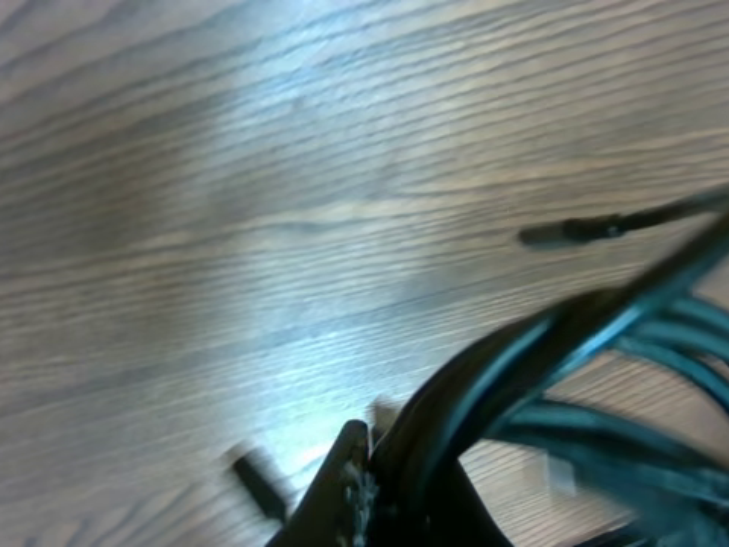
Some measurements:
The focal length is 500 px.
Input: How much distance separates the camera from point [228, 228]? Round it.
Output: 28 cm
Input: i need the depth for point [362, 290]
Round it.
Output: 32 cm
Input: How far is point [0, 227] from where the picture was taken? Round it.
Output: 26 cm
Input: Estimate the camera's range to point [49, 427]. Round it.
Output: 30 cm
Input: Let me know the depth of point [644, 228]. Round it.
Output: 36 cm
Input: Please tell me the depth of point [483, 157] as seen from the camera. Round it.
Output: 31 cm
